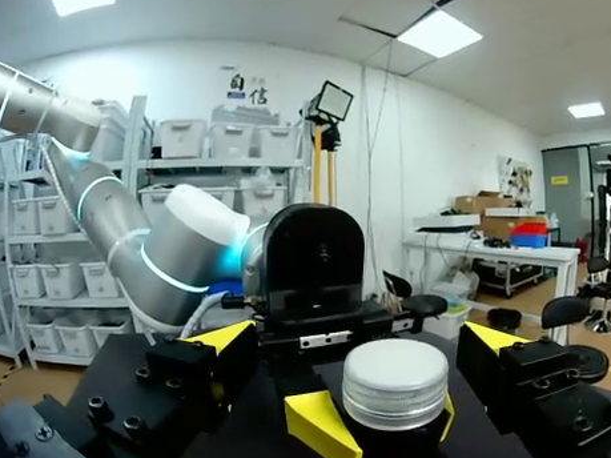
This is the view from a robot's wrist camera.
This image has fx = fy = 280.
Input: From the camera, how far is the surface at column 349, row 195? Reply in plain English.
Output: In camera coordinates, the surface at column 349, row 195 has a depth of 8.2 feet.
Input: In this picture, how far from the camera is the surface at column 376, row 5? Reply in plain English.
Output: From the viewpoint of this photo, the surface at column 376, row 5 is 5.2 feet away.
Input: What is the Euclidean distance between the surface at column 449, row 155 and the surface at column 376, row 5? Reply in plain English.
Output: The actual distance between the surface at column 449, row 155 and the surface at column 376, row 5 is close to 6.5 feet.
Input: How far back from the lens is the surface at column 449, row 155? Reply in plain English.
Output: From where the picture was taken, the surface at column 449, row 155 is about 9.6 feet away.
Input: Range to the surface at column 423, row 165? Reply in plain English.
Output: From the lens, the surface at column 423, row 165 is about 9.2 feet away.
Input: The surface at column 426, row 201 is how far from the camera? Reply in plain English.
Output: The estimated depth of the surface at column 426, row 201 from the camera is 9.3 feet.
